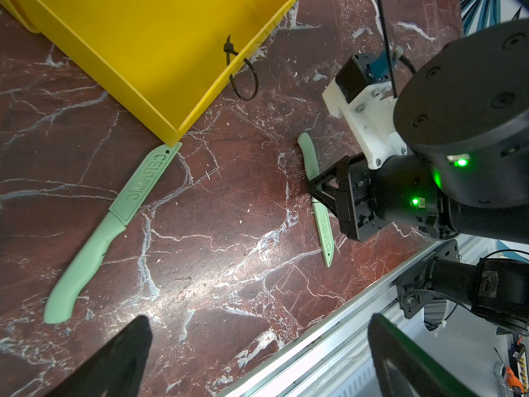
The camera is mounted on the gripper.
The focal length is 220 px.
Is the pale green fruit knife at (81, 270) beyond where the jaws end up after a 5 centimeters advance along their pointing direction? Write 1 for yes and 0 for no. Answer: 1
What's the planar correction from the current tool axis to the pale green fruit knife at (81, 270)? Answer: Aligning the claw with the pale green fruit knife at (81, 270) in the tool frame takes 143 millimeters to the left and 42 millimeters down.
